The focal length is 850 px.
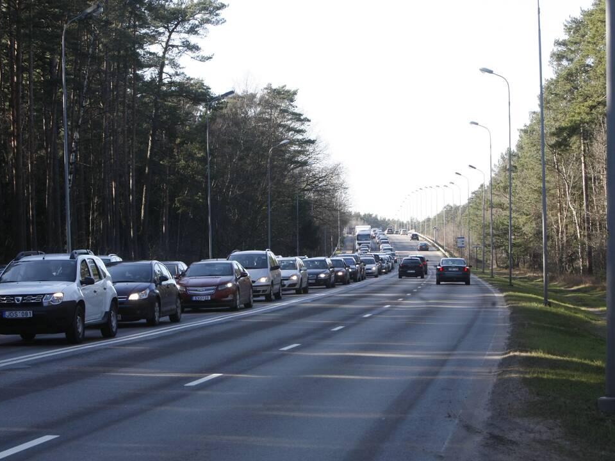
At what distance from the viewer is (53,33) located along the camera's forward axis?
4160 centimetres

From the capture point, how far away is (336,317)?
24.7m

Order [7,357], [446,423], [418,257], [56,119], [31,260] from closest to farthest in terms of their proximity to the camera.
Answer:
1. [446,423]
2. [7,357]
3. [31,260]
4. [56,119]
5. [418,257]

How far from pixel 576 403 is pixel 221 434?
4070mm

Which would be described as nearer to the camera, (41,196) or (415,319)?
(415,319)

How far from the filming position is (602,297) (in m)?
45.2

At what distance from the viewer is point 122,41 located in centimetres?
4901

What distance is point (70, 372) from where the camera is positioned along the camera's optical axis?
12499 mm

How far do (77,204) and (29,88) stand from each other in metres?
19.3

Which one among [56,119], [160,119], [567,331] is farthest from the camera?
[160,119]

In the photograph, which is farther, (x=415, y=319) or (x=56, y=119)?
(x=56, y=119)

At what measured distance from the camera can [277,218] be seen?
7868cm

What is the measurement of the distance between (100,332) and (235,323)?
395cm

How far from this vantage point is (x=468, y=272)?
52012 mm

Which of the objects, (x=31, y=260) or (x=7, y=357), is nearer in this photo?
(x=7, y=357)

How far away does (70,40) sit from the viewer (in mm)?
42685

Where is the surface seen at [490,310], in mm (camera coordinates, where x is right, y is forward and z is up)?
(6224, 28769, -2714)

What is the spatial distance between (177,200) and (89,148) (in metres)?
14.5

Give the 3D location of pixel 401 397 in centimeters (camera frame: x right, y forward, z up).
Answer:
(118, 1062, -209)

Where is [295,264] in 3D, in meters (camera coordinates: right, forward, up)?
(-0.57, 40.76, -1.65)

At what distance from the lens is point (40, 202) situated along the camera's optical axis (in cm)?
6328

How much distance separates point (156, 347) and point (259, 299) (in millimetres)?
20567

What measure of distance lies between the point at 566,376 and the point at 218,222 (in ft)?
208
